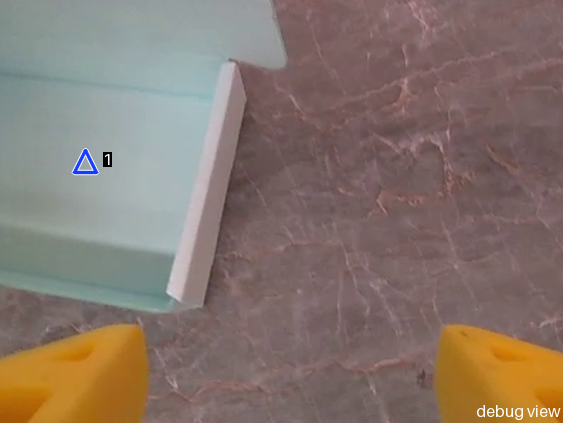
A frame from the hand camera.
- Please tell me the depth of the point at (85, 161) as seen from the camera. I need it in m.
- About 0.274m
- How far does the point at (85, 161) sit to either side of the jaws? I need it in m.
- Left by 0.101m
